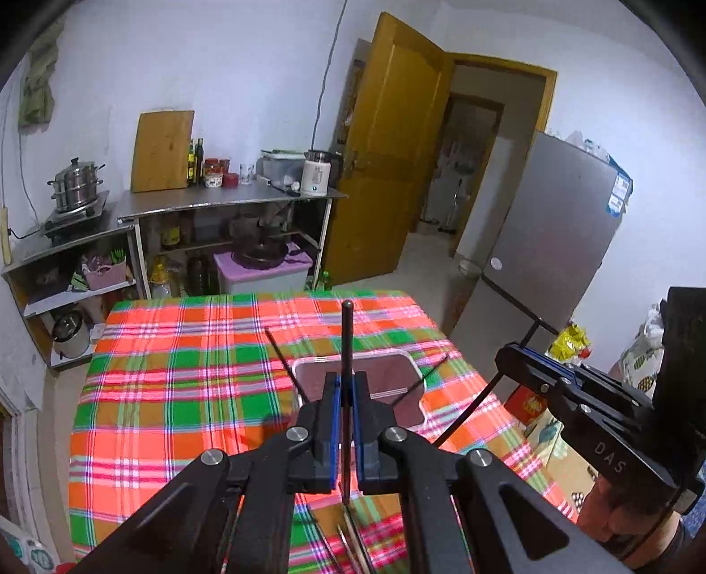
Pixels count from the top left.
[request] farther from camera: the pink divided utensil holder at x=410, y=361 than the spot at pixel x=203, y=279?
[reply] No.
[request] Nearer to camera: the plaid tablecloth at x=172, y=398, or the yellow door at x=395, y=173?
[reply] The plaid tablecloth.
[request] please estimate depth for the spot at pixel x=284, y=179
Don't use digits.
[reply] One hundred forty-seven centimetres.
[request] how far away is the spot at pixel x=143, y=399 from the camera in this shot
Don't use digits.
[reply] Thirty centimetres.
